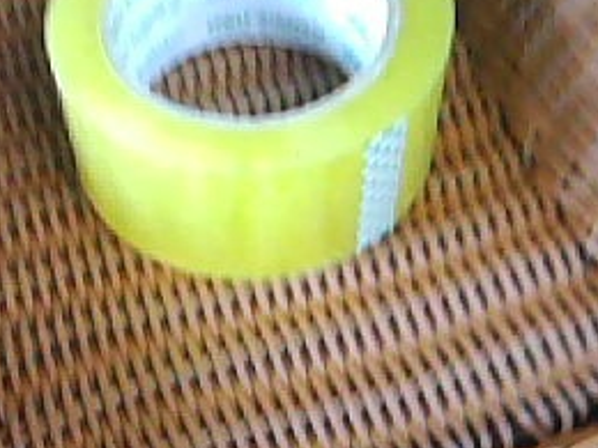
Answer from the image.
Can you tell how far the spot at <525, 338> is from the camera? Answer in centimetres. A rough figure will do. 31 centimetres.
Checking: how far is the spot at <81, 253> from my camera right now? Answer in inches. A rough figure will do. 13 inches.
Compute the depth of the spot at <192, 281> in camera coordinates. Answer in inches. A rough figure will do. 13 inches.
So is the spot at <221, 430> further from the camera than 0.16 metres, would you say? Yes.
